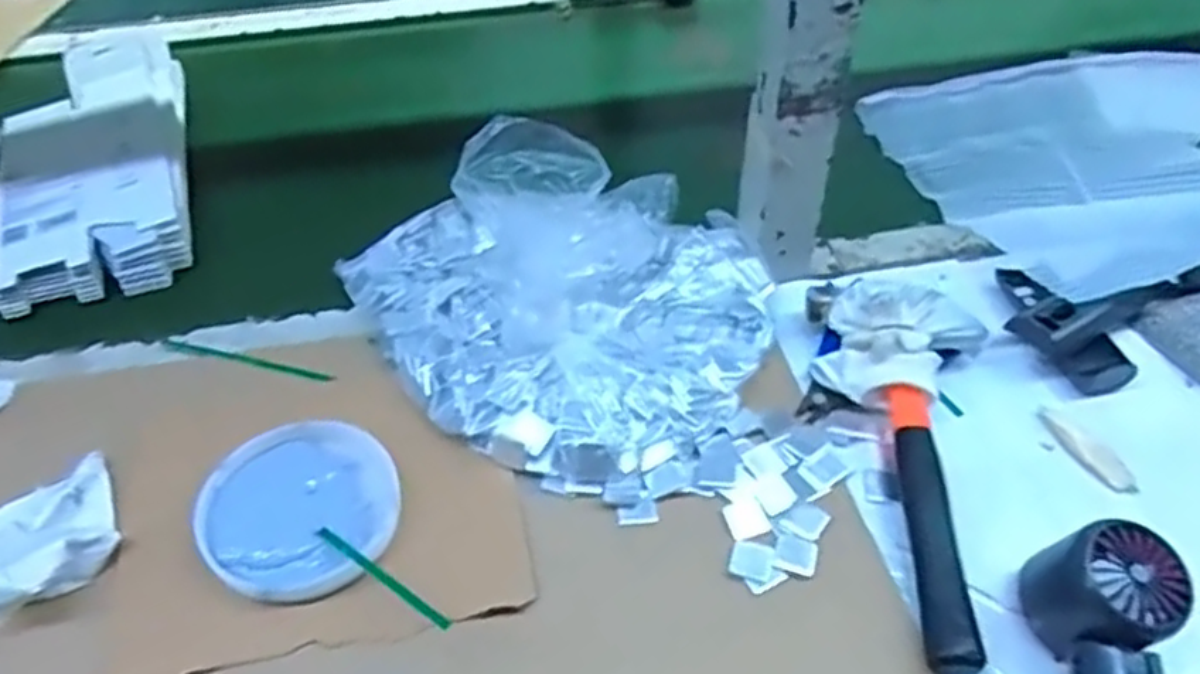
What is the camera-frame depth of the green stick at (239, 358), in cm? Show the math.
Opposite edges: (161, 342), (334, 379)
Real span across the view ≈ 11.0 cm
Span in the image = √((334 − 161)² + (379 − 342)²) = 177 px
Focal length ≈ 900 px
Distance = focal length × real span ÷ span in the image = 900 × 11.0 ÷ 177 = 55.9 cm
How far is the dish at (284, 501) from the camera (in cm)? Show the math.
Opposite edges: (192, 513), (400, 513)
Real span across the view ≈ 10.9 cm
Span in the image = 400 − 192 = 208 px
Distance = focal length × real span ÷ span in the image = 900 × 10.9 ÷ 208 = 47.2 cm
